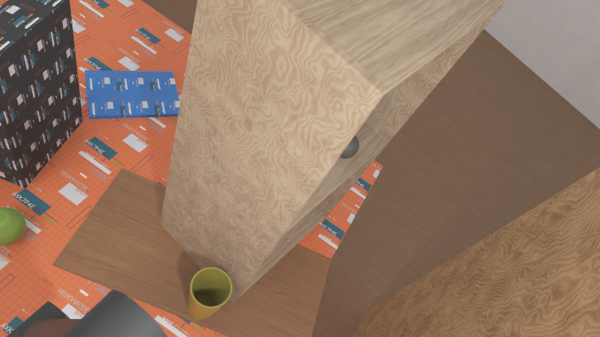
**Question:** quick q: the book at (131,94) under 50 in from the cam? Reply YES or NO.
**Answer:** YES.

**Question:** What's the distance to the cup at (208,292) from the camera position? Reply in plain English.
**Answer:** Looks like 30.0 in.

**Question:** Give the depth of point (26,131) relative to the camera. Reply in plain English.
**Answer:** Somewhere near 27.5 in.

